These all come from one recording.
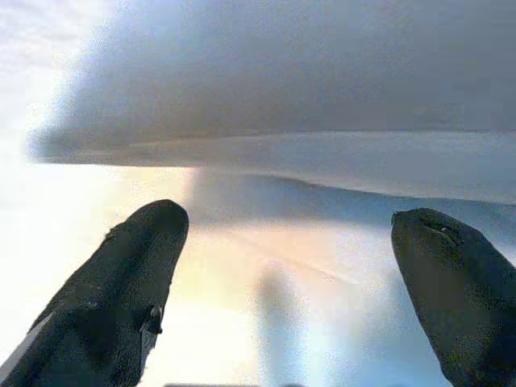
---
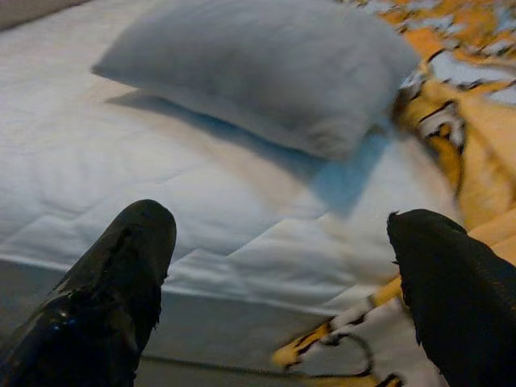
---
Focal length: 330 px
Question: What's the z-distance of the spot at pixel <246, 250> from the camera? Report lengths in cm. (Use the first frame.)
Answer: 21.7 cm

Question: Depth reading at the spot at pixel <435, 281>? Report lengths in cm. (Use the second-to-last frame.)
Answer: 7.9 cm

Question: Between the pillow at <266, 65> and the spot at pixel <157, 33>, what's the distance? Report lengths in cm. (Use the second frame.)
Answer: 17.0 cm

